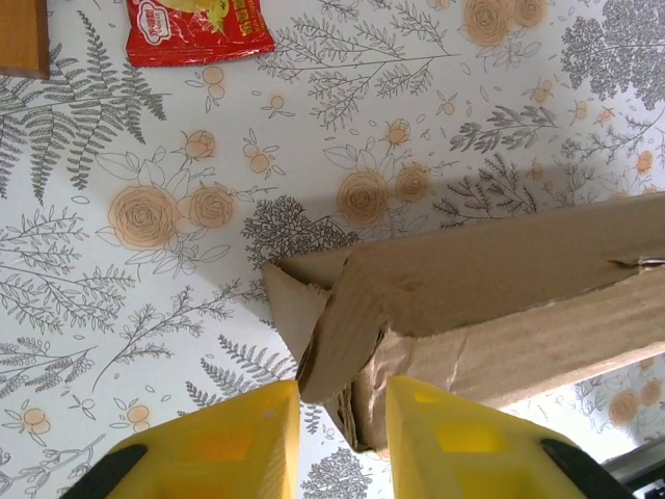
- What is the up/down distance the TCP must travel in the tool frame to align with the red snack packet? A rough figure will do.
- up: 84 mm
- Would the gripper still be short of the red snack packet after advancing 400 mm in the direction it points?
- nope
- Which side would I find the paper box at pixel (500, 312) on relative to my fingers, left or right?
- right
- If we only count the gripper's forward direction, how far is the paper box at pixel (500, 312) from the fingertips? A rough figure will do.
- 39 mm
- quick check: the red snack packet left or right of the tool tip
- left
